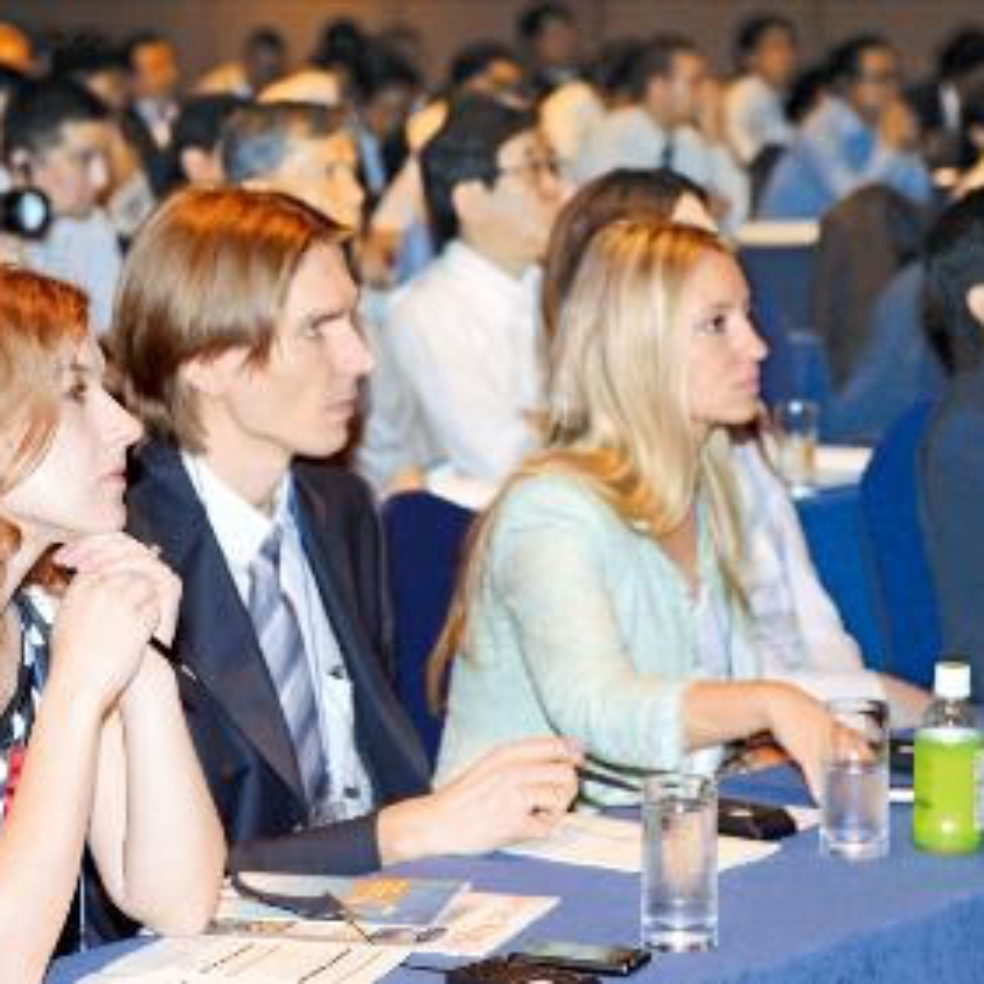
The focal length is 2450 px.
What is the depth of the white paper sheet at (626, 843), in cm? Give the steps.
Endpoints: (503, 852), (779, 847)
Actual size ≈ 27.7 cm
Size in the image = √((779 - 503)² + (852 - 847)²) = 276 px
Depth = focal length · actual size / size in the image = 2450 · 27.7 / 276 = 245.9 cm
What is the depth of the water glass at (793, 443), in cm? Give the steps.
Endpoints: (795, 399), (795, 499)
Actual size ≈ 21.0 cm
Size in the image = 499 - 399 = 100 px
Depth = focal length · actual size / size in the image = 2450 · 21.0 / 100 = 514.5 cm
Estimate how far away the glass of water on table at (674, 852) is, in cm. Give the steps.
Endpoints: (679, 773), (679, 953)
Actual size ≈ 15.7 cm
Size in the image = 953 - 773 = 180 px
Depth = focal length · actual size / size in the image = 2450 · 15.7 / 180 = 213.7 cm
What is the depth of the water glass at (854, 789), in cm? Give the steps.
Endpoints: (854, 699), (853, 861)
Actual size ≈ 15.9 cm
Size in the image = √((854 - 853)² + (861 - 699)²) = 162 px
Depth = focal length · actual size / size in the image = 2450 · 15.9 / 162 = 240.5 cm
